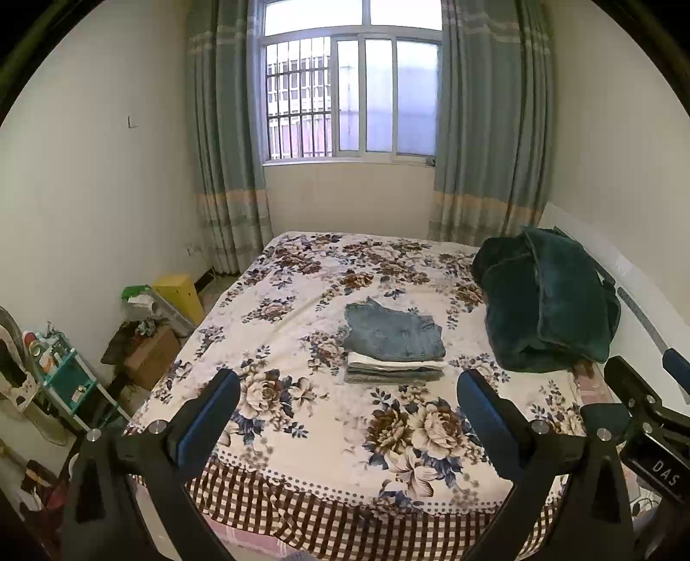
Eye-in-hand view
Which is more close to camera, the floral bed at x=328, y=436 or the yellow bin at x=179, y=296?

the floral bed

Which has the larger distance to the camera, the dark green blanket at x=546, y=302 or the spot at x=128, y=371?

the spot at x=128, y=371

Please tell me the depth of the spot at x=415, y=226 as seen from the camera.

about 1.95 m

